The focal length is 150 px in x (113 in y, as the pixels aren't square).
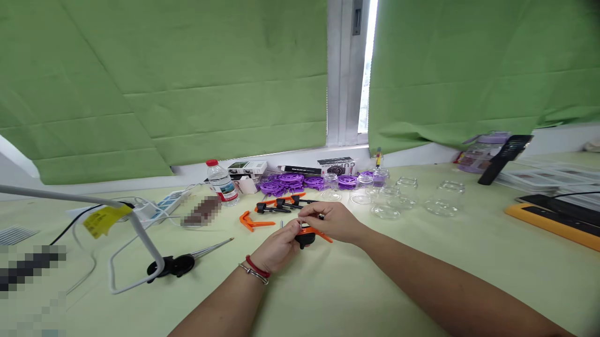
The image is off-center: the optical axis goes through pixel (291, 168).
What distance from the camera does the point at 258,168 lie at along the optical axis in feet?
1.927

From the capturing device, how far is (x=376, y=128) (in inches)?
24.87

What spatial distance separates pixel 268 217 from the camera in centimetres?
44.7

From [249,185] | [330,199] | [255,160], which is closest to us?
[330,199]

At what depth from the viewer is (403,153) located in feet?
2.107

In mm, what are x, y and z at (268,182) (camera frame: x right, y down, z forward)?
(-95, 80, 626)

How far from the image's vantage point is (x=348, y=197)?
1.656 ft

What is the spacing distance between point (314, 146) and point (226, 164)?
0.410 meters

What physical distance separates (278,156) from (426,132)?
0.640m

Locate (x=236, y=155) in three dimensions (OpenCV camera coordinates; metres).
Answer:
(-0.245, -0.078, 0.667)

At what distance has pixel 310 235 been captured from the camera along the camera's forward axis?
305 mm

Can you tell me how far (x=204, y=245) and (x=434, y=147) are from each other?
38.59 inches

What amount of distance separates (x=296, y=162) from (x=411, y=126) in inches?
20.56

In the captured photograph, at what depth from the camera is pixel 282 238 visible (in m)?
0.275

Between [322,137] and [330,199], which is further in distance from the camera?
[322,137]

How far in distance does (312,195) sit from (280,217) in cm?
15.7

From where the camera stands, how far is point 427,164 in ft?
2.300

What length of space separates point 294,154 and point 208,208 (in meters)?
0.438

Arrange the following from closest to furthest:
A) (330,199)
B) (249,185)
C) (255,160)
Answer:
(330,199), (249,185), (255,160)

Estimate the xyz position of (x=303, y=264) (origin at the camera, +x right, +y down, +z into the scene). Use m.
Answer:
(0.025, 0.260, 0.303)

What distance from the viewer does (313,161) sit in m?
0.670

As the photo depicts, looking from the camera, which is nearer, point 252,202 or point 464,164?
point 252,202

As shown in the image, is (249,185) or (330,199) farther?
(249,185)
